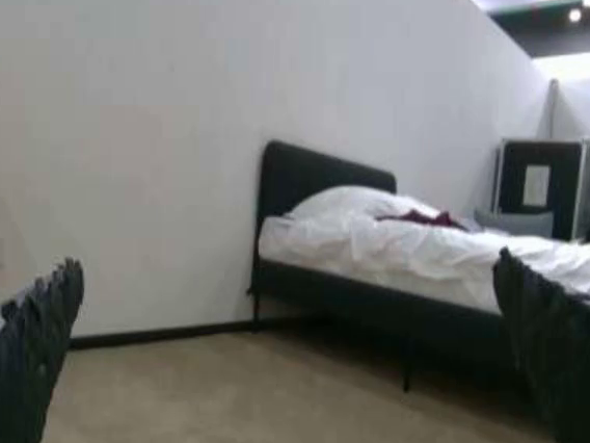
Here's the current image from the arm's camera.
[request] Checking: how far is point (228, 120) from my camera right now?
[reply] The photo places point (228, 120) at a depth of 8.6 ft.
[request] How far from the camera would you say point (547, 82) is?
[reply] The estimated depth of point (547, 82) from the camera is 20.6 ft.
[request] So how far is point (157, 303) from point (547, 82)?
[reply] The direct distance between point (157, 303) and point (547, 82) works out to 18.1 ft.
